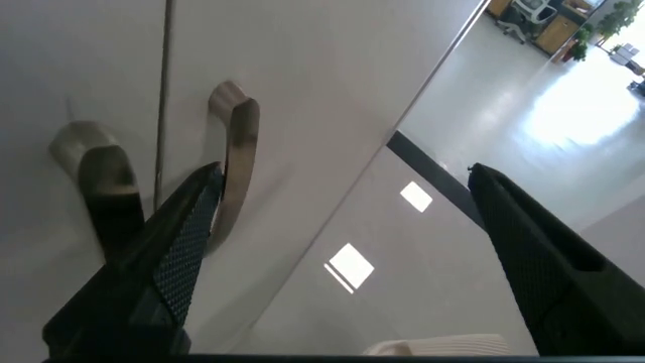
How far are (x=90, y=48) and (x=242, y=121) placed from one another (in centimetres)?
4.4

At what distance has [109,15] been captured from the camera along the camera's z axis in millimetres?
64

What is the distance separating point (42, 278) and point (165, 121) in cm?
6.5

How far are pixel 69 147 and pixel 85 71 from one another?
0.017 metres

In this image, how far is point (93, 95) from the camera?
0.072 m

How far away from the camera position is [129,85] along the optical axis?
0.077m

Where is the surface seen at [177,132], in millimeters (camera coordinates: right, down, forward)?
(-44, -17, 101)

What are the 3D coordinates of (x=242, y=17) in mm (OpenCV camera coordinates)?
(-22, -47, 91)

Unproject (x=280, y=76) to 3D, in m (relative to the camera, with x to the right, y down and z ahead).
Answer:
(-0.016, -0.043, 0.128)

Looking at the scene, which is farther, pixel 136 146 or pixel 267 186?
pixel 267 186

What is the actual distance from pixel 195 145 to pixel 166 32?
0.044 metres

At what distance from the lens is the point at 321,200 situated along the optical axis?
13.90 inches

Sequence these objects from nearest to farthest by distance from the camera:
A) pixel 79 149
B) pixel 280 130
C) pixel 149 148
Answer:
pixel 79 149 < pixel 149 148 < pixel 280 130

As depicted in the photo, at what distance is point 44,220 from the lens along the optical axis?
8.6 cm

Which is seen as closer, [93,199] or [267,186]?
[93,199]

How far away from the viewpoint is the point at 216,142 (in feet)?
0.401

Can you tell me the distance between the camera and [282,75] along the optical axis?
12.8 centimetres

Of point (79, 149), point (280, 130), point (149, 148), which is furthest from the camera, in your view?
point (280, 130)

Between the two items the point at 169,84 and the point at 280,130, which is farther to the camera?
the point at 280,130

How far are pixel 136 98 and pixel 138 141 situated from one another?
0.015m

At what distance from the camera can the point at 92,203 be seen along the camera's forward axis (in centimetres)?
7.6

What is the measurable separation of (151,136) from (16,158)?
0.031 metres

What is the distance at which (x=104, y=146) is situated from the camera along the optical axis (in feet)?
0.242
